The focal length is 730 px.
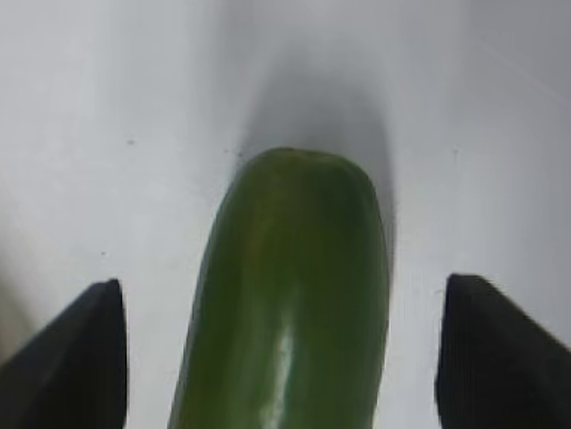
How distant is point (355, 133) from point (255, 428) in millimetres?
71

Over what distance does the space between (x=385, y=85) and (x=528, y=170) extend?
39 mm

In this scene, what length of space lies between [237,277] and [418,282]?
0.173 ft

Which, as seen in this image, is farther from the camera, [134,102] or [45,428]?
[134,102]

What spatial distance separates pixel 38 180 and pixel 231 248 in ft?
0.214

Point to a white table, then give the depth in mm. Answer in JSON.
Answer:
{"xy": [522, 21], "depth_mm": 166}

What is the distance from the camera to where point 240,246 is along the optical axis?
153 mm

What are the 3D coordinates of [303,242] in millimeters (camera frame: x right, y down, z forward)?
(4, 6, 150)

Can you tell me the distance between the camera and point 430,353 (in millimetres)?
188

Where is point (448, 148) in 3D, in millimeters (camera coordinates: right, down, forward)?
(39, -16, 175)

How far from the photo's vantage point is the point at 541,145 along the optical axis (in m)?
0.172

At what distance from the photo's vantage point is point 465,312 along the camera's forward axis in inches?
4.12

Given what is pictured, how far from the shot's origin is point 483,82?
0.170m

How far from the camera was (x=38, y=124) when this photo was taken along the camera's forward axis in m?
0.186

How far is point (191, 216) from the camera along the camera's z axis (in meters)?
0.187

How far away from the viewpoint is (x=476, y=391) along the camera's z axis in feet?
0.336

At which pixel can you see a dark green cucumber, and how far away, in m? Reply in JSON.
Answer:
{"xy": [282, 364], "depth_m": 0.153}
